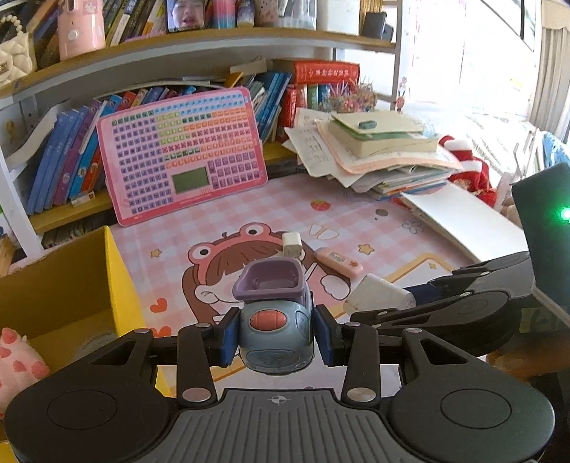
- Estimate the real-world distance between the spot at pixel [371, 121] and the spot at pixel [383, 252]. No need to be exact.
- About 29 centimeters
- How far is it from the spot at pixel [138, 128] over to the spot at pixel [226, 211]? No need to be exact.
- About 24 centimeters
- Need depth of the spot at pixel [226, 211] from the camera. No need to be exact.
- About 51 centimeters
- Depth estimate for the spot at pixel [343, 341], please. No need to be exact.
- About 10 centimeters
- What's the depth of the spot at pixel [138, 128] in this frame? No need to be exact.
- About 45 centimeters
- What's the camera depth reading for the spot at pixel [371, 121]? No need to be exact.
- About 54 centimeters
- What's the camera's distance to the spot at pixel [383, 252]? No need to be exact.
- About 42 centimeters
